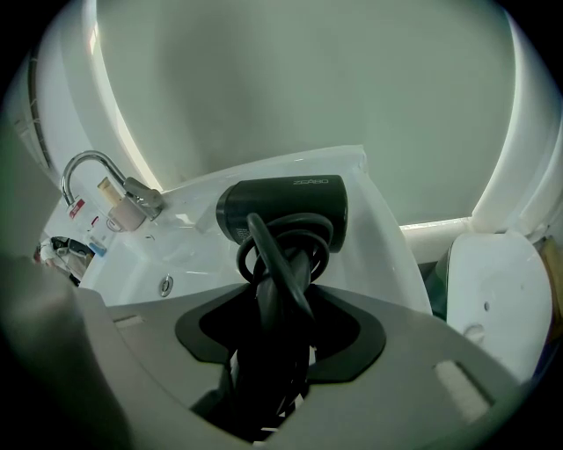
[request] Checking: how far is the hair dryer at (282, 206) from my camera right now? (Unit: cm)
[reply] 11.6 centimeters
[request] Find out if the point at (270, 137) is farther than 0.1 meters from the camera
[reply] yes
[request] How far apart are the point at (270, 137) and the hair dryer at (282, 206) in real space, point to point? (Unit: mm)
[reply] 275 millimeters
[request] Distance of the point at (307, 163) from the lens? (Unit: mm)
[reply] 200 millimeters
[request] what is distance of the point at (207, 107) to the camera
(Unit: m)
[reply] 0.250 meters
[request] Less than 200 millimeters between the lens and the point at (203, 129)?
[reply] no
